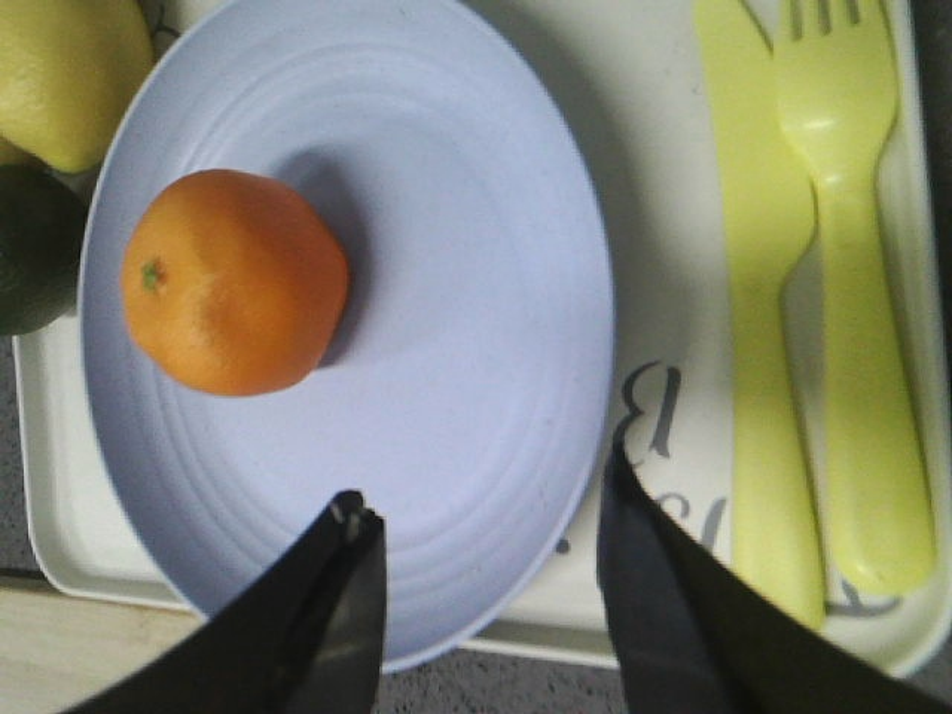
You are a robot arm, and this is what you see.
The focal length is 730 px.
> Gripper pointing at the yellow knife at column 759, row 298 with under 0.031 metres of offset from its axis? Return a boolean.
False
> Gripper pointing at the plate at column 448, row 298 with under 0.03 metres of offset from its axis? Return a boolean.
True
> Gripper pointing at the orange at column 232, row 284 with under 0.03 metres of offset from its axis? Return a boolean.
False
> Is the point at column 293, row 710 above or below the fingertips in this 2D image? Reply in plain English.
In the 2D image, the point at column 293, row 710 is below the fingertips.
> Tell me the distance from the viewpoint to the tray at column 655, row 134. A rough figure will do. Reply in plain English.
The camera is separated from the tray at column 655, row 134 by 0.21 metres.
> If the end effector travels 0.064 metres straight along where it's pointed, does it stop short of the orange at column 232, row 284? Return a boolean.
True
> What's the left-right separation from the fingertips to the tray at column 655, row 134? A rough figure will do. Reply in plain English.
The TCP must translate sideways to align with the tray at column 655, row 134, by 0.05 metres to the right.
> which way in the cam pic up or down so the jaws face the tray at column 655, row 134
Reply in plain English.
For the fingers to point right at the tray at column 655, row 134, the wrist-cam view says move up.
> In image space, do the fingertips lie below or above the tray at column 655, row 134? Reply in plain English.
In the image, the fingertips are below the tray at column 655, row 134.
